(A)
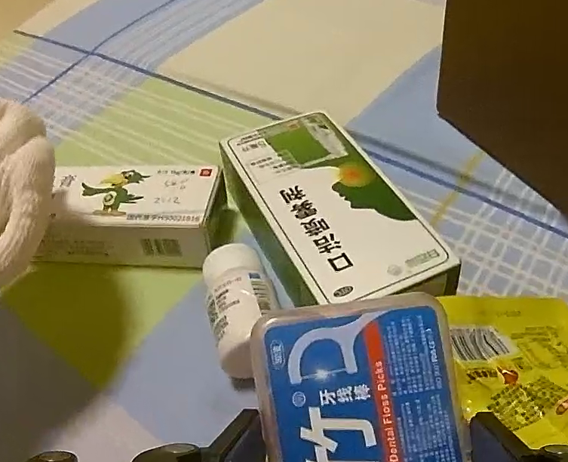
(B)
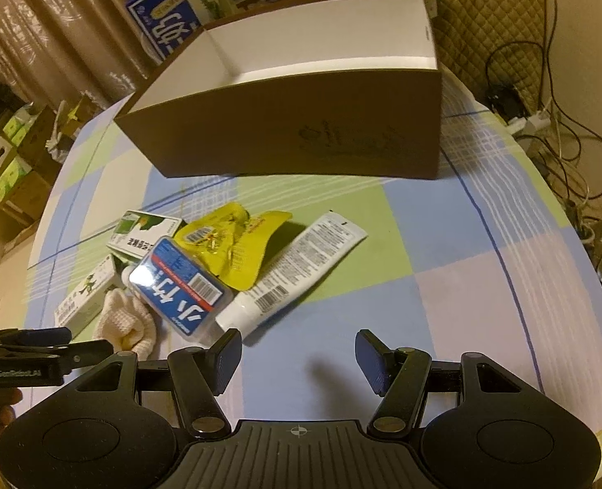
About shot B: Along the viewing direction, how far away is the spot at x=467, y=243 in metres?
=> About 0.227 metres.
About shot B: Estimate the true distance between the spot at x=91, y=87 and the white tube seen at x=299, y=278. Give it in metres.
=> About 1.871 metres.
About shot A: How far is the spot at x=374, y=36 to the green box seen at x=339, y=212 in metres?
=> About 0.196 metres.
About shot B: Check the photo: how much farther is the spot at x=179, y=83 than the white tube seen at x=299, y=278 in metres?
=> About 0.138 metres.
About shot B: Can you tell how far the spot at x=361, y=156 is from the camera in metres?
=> About 0.268 metres.
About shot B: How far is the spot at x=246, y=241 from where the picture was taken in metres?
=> About 0.253 metres.
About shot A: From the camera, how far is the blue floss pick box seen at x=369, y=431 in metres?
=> About 0.139 metres.
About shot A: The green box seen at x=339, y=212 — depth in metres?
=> About 0.222 metres.
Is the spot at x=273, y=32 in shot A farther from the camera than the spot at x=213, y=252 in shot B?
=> Yes.
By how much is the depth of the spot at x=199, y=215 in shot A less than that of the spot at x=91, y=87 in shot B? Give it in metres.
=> 1.082 metres.
